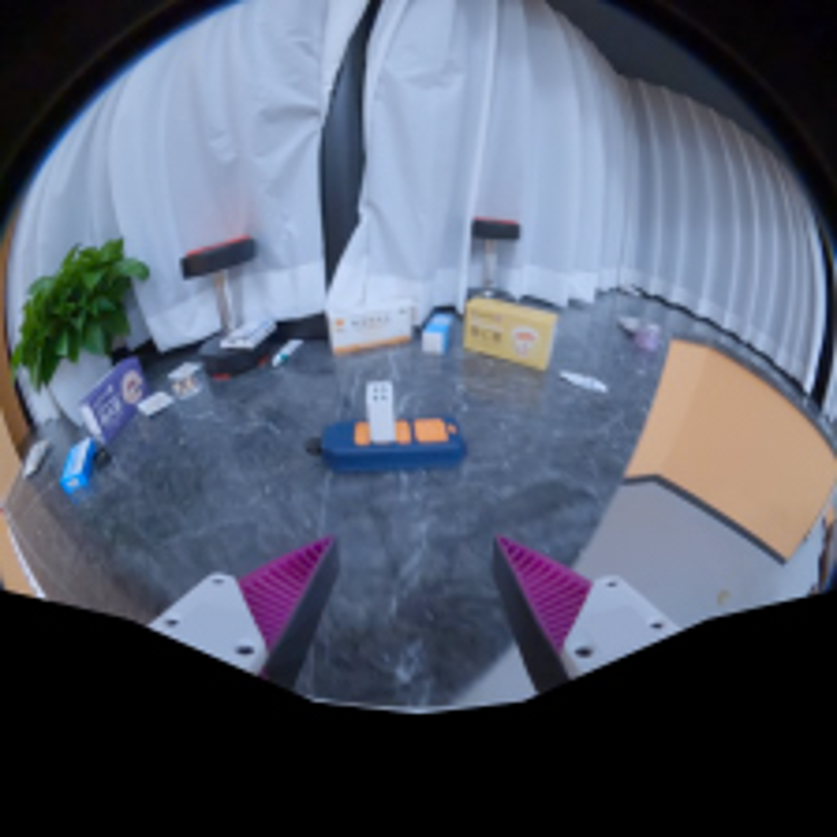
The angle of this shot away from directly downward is 54°.
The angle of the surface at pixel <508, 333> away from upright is 2°.
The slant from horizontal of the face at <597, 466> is 0°.
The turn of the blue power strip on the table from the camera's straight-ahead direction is 86°.
